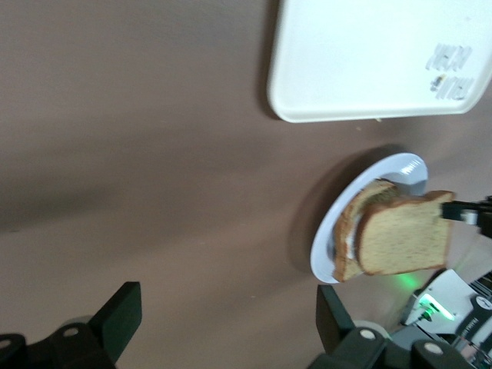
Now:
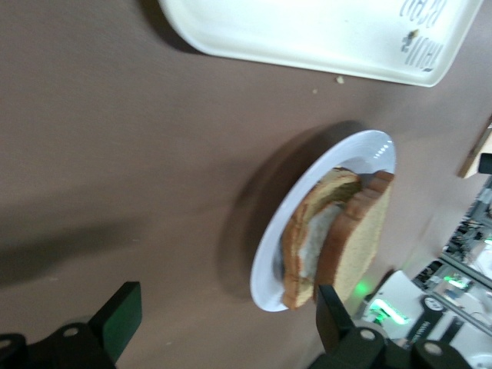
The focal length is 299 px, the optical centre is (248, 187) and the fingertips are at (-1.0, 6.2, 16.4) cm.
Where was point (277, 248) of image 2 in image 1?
[330, 237]
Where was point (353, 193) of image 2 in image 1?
[391, 197]
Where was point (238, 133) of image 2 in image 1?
[305, 160]
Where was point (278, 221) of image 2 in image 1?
[331, 216]
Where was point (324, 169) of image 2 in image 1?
[366, 180]
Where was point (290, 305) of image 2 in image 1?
[339, 279]
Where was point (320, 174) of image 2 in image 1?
[363, 184]
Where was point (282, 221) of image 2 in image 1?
[333, 217]
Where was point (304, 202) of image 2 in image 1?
[350, 204]
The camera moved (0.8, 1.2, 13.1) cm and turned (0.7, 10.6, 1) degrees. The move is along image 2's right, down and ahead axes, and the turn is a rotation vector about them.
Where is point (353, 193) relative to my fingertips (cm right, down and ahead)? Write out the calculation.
Match in image 1: (391, 197)
Lens distortion: small
Corrected for the turn = (391, 197) rotated by (-0.7, -10.6, -1) degrees = (328, 198)
Disparity in x = 328 − 353 = -25 px
Pixels from centre = 328 − 248 = 80 px
Depth = (focal length × move right − pixels from centre × move ahead) ÷ disparity = (299 × 0.8 − 80 × 13.1) ÷ (-25) = (239.2 − 1048) ÷ (-25) = -808.8 ÷ (-25) = 32.4 cm
Right of the camera = (x − centre x) × depth ÷ focal length = (353 − 248) × 32.4 ÷ 299 = 11.4 cm
Down from the camera = (y − centre y) × depth ÷ focal length = (193 − 187) × 32.4 ÷ 299 = 0.7 cm
Offset = (right, down, depth) − fingertips = (11.4, 0.7, 32.4) − (-1.0, 6.2, 16.4) = (12.4, -5.5, 16.0) cm
Between the fingers? no
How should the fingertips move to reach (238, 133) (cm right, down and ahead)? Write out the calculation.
Match in image 1: (305, 160)
Lens distortion: small
Corrected for the turn = (305, 160) rotated by (-0.7, -10.6, -1) degrees = (249, 164)
Disparity in y = 164 − 133 = 31 px
Pixels from centre = 164 − 187 = -23 px
Depth = (focal length × move down − pixels from centre × move ahead) ÷ disparity = (299 × 1.2 − (-23) × 13.1) ÷ 31 = (358.8 − (-301.3)) ÷ 31 = 660.1 ÷ 31 = 21.3 cm
Right of the camera = (x − centre x) × depth ÷ focal length = (238 − 248) × 21.3 ÷ 299 = -0.7 cm
Down from the camera = (y − centre y) × depth ÷ focal length = (133 − 187) × 21.3 ÷ 299 = -3.8 cm
Offset = (right, down, depth) − fingertips = (-0.7, -3.8, 21.3) − (-1.0, 6.2, 16.4) = (0.3, -10.0, 4.9) cm
Between the fingers? no
